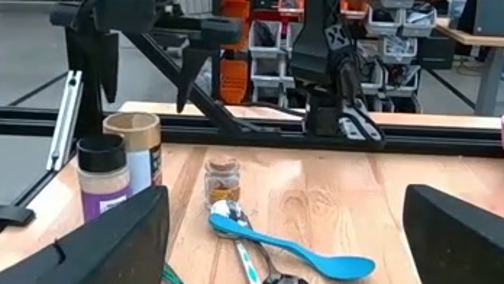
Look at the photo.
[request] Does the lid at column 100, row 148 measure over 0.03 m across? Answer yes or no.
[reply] yes
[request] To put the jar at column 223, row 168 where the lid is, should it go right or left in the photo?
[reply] left
